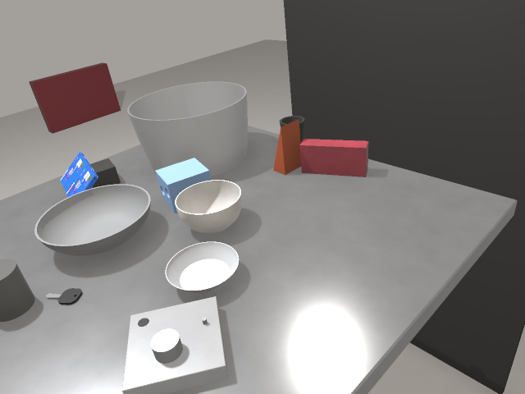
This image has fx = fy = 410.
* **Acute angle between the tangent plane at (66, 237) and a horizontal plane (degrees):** 34 deg
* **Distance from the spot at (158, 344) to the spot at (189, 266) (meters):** 0.157 meters
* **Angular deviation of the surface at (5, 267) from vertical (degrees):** 90 deg
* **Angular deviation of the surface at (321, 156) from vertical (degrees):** 0 deg
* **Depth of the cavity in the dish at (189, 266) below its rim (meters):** 0.019 meters
